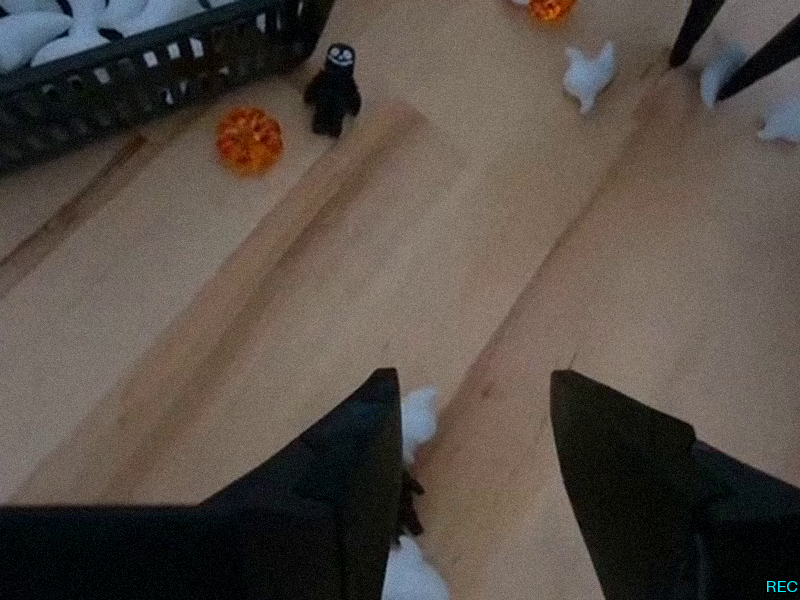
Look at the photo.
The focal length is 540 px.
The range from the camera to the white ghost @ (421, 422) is 180 millimetres.
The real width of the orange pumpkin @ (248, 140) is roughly 23 millimetres.
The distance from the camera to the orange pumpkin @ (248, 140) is 191 millimetres.
